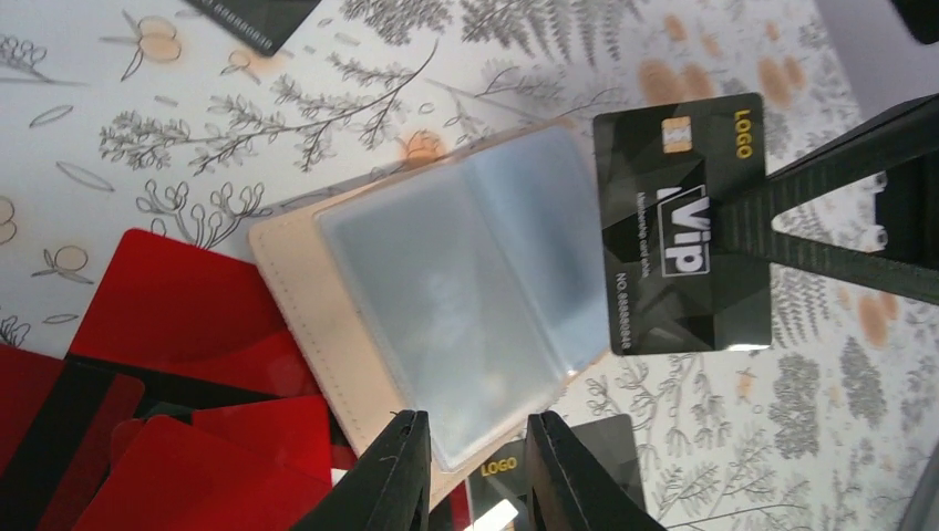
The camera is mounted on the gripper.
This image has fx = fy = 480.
offset from gripper axis to the black VIP card @ <679, 152> (cm; count left and down as positive): [-6.6, -3.8]
the red VIP card @ <66, 401> offset left or right of the jaws (cm; count left as positive): 10.2
TCP to the red VIP card @ <66, 401> along tool axis (cm): 1.9
forward distance from the gripper tips along the tool axis to the black VIP card @ <679, 152> (cm): 8.8
